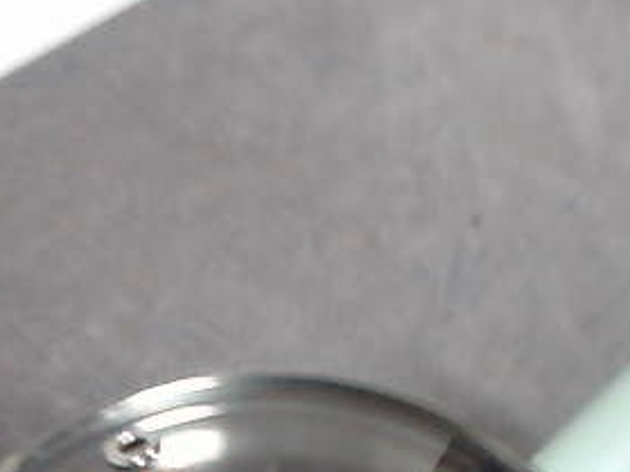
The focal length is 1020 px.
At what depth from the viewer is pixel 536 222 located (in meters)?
0.510

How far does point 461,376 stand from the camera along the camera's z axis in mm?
440

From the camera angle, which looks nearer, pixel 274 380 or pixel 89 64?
pixel 274 380

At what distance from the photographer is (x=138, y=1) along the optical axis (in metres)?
0.659

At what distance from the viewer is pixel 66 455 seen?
0.778ft

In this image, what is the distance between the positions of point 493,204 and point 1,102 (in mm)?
281

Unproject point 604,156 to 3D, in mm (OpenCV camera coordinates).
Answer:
(150, -41, 547)

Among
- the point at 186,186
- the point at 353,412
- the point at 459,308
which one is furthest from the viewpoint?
the point at 186,186

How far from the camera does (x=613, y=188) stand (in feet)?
1.734

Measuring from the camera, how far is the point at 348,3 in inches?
25.82

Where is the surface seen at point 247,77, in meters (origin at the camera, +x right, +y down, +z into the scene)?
(-0.040, -0.092, 0.598)

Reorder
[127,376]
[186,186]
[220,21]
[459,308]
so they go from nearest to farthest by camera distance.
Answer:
[127,376]
[459,308]
[186,186]
[220,21]

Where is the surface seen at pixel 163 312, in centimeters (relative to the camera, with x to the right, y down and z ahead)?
(-6.9, 3.5, 46.4)

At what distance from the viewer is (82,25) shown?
2.090 feet

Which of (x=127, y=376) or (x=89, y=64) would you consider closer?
(x=127, y=376)

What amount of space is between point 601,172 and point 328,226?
14.6cm

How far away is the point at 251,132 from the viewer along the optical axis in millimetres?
561

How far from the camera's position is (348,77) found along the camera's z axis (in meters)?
0.598

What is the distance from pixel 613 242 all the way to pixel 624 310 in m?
0.044

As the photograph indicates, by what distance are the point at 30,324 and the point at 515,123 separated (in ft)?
0.923

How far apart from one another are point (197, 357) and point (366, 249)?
0.338 feet

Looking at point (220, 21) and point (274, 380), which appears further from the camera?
point (220, 21)

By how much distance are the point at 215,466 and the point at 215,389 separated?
19 millimetres
